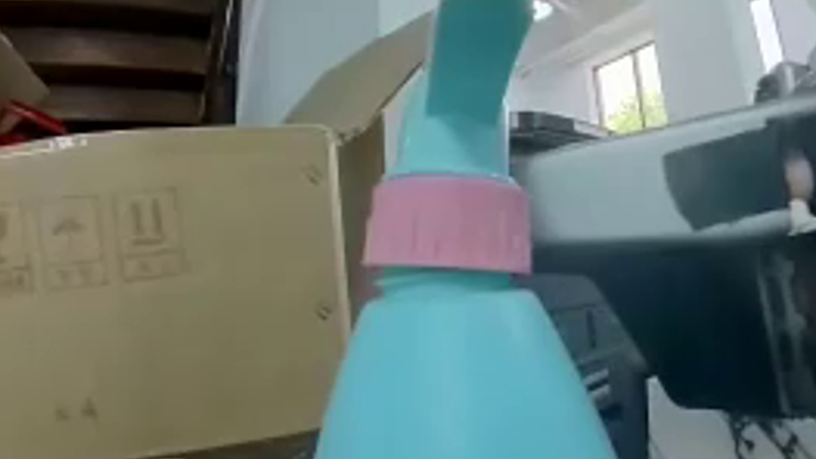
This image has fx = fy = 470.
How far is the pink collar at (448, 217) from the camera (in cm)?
7.8
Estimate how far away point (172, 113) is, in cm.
188.0
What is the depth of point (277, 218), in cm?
38.2
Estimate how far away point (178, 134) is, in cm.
33.3
